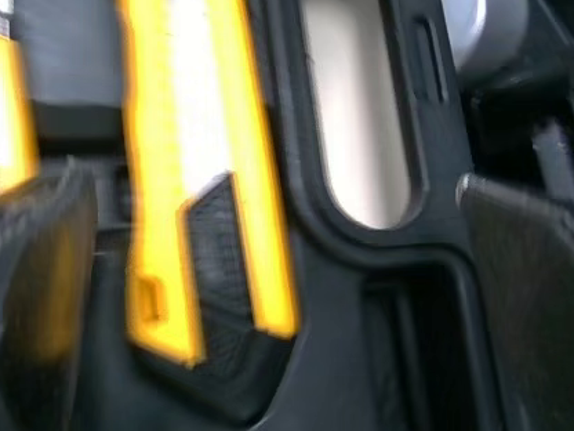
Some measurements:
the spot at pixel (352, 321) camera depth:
136 mm
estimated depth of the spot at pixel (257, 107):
142 mm
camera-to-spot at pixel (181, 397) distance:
121 mm
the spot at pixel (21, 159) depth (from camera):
119 mm
